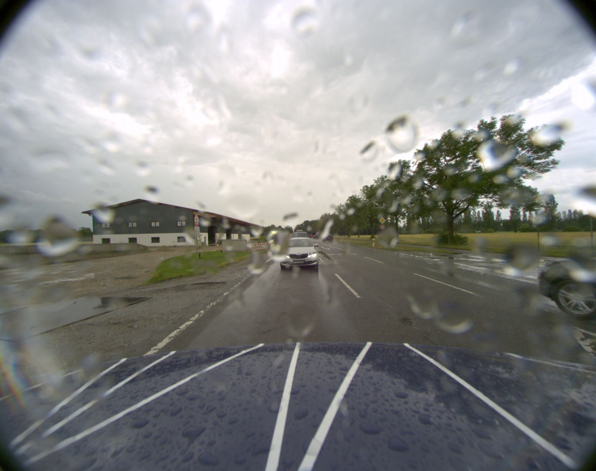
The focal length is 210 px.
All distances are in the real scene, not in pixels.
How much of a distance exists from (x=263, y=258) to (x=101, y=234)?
50.4m

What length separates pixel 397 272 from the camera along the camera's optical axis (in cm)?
857

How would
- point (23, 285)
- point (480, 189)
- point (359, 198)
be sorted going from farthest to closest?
point (359, 198)
point (480, 189)
point (23, 285)

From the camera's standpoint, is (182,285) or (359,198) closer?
(182,285)

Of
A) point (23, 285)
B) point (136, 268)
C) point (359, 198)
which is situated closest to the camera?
point (23, 285)

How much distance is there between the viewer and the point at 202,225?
50184 millimetres

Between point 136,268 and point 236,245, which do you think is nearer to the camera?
point 136,268

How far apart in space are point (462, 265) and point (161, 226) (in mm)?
52586

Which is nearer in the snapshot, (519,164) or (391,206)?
(519,164)

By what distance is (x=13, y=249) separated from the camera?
3178cm

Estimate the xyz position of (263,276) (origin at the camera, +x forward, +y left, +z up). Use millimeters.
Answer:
(8638, 1487, -1583)

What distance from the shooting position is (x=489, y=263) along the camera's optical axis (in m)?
10.9

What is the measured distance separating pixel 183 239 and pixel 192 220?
476cm

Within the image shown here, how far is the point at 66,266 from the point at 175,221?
2999 centimetres

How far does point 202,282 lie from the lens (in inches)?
331

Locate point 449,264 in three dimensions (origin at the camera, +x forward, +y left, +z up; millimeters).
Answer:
(11066, -7961, -1409)

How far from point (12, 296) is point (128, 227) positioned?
45.8m

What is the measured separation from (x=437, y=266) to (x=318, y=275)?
624 cm

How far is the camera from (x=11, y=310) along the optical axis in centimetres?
642

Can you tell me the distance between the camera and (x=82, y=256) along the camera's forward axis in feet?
88.2

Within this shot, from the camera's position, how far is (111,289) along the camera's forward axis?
29.4ft

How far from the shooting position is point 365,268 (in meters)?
9.75

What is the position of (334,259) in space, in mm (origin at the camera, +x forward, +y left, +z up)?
(13094, -2193, -1358)
